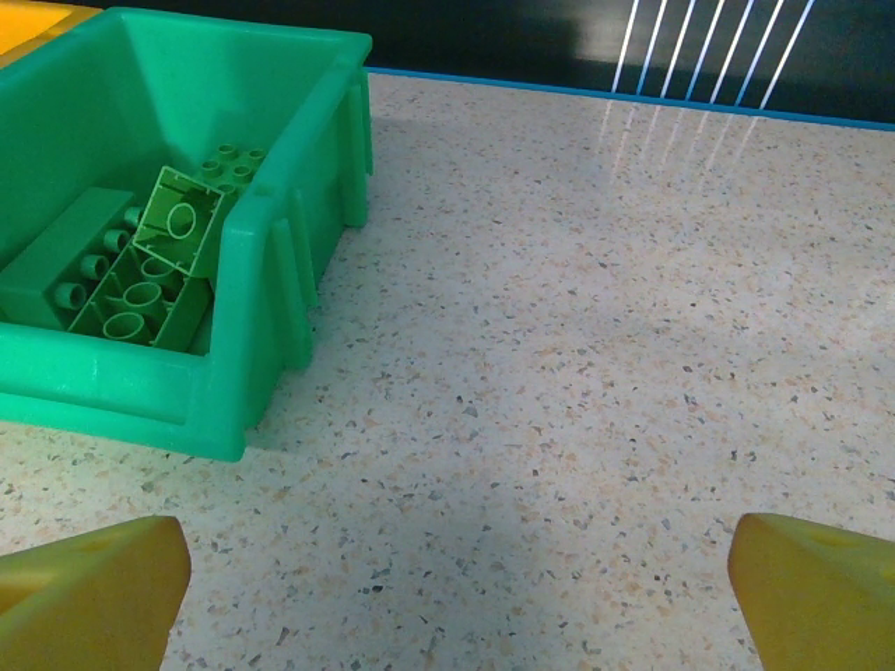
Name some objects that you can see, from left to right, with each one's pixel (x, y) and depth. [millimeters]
1. green toy brick: [48, 284], 187 mm
2. green plastic bin: [125, 95], 243 mm
3. green toy brick: [141, 299], 204 mm
4. green toy brick: [181, 222], 196 mm
5. green toy brick: [231, 169], 262 mm

